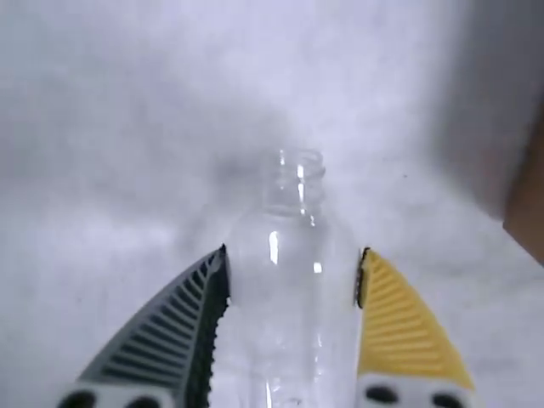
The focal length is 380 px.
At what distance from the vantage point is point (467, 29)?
0.114 meters

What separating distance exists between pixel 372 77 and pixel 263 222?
57 mm

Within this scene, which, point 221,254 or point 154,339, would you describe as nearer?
point 154,339

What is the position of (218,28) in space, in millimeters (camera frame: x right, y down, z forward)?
(-16, -52, 113)

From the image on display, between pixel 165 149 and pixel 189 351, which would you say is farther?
pixel 165 149

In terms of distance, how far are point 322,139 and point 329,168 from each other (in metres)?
0.010

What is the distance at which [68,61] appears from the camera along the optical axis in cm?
11.6

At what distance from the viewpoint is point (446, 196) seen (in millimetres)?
133

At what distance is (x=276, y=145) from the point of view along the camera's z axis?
0.126 m

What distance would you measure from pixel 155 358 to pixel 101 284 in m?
0.072

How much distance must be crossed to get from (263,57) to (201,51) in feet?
0.061

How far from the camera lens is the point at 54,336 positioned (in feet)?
0.507

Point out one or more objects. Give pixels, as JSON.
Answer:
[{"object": "clear bottle", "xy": [294, 217]}]

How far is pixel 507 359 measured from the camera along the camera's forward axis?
162mm

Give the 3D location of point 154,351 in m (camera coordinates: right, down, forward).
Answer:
(-0.027, 0.033, 0.087)

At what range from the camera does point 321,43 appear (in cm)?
11.5

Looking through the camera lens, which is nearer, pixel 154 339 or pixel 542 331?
pixel 154 339

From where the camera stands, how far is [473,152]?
12.8 cm
